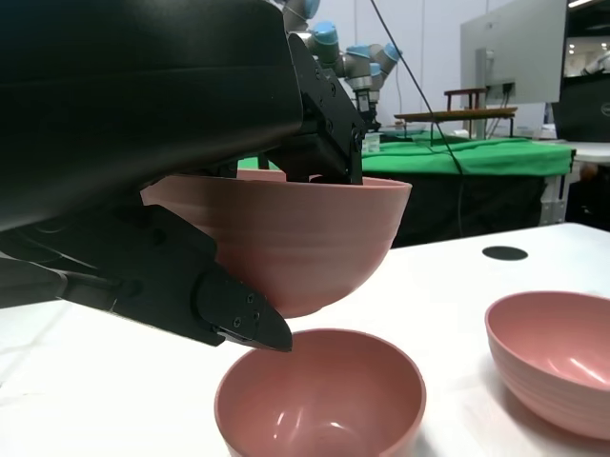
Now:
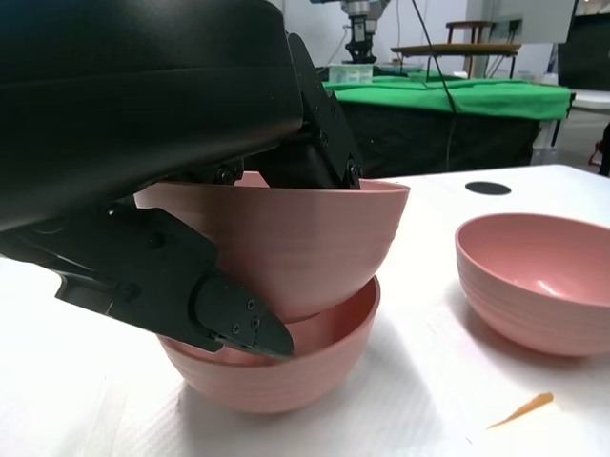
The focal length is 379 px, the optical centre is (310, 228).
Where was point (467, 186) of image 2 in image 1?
[484, 251]
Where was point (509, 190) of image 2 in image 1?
[526, 255]
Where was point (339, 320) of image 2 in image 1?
[385, 410]
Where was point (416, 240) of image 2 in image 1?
[442, 313]
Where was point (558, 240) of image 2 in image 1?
[583, 316]
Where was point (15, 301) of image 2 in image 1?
[69, 396]
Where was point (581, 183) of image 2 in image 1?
[596, 242]
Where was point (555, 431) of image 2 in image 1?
out of view
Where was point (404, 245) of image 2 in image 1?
[432, 319]
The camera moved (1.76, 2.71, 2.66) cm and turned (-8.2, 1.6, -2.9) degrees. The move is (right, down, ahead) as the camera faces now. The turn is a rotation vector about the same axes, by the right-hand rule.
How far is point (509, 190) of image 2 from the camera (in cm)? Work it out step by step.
In image 1: (526, 255)
Lens distortion: small
Corrected for the turn = (526, 255) rotated by (8.2, -1.6, 2.9) degrees = (512, 211)
Parallax in y = 211 - 190 = 21 px
Pixels from centre = 211 - 228 = -17 px
Depth = (focal length × move down - pixels from centre × move ahead) / parallax = (379 × 2.71 - (-17) × 2.66) / 21 = (1027.09 - (-45.22)) / 21 = 1072.31 / 21 = 51.1 cm
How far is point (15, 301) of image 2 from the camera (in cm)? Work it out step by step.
In image 1: (69, 396)
Lens distortion: small
Corrected for the turn = (69, 396) rotated by (8.2, -1.6, 2.9) degrees = (60, 325)
Parallax in x = 60 - 15 = 45 px
Pixels from centre = 60 - 310 = -250 px
Depth = (focal length × move right - pixels from centre × move ahead) / parallax = (379 × 1.76 - (-250) × 2.66) / 45 = (667.04 - (-665)) / 45 = 1332.04 / 45 = 29.6 cm
